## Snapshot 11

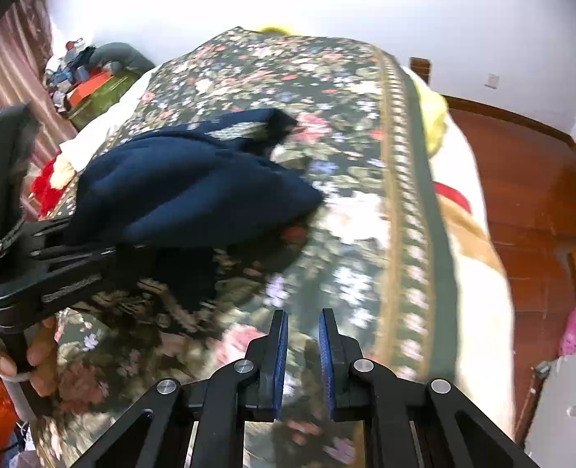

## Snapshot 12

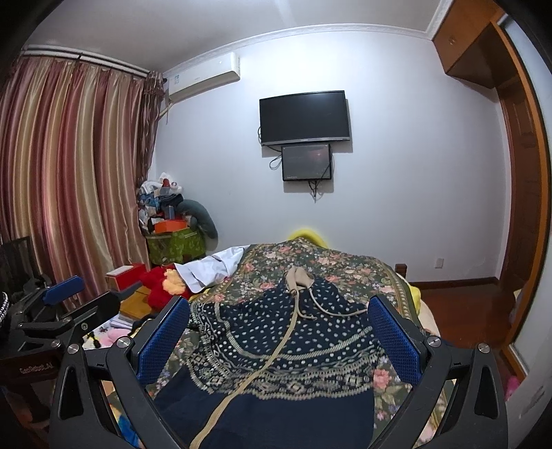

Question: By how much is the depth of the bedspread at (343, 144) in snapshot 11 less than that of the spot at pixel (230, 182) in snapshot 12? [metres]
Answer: 1.620

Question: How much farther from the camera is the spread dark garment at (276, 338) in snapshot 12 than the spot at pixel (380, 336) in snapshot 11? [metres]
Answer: 0.355

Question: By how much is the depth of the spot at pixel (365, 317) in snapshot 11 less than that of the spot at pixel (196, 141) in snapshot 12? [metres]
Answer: 1.764

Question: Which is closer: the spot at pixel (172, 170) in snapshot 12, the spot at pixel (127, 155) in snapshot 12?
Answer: spot at pixel (127, 155) in snapshot 12

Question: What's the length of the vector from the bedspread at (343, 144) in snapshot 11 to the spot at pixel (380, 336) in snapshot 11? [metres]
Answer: 0.231

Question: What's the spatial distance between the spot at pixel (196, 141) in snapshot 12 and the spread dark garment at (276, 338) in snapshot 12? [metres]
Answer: 2.040

